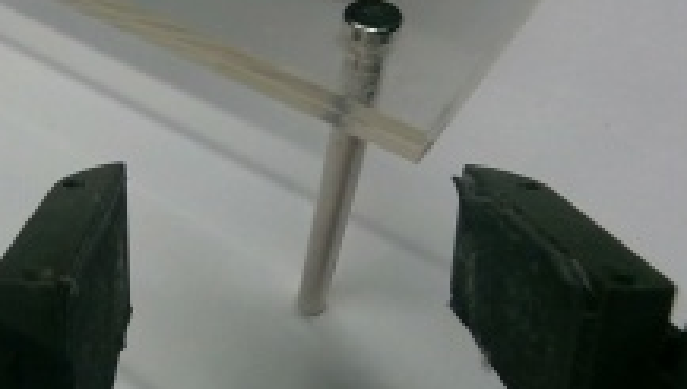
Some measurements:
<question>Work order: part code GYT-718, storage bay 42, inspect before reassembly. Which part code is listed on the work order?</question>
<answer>The part code listed is GYT-718.</answer>
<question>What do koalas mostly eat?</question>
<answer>Koalas mostly eat eucalyptus leaves.</answer>
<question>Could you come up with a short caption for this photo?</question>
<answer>An open gripper closing in on a slender post at the corner of a clear panel.</answer>
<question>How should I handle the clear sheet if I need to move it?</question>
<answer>Hold it gently by its edges so you don't scratch or smudge its surface.</answer>
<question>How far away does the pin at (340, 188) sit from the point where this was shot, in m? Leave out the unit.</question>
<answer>0.114</answer>
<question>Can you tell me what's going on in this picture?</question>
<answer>Two dark gripper jaws are open on either side of a slim metallic post that passes through the corner of a clear sheet above a white surface.</answer>
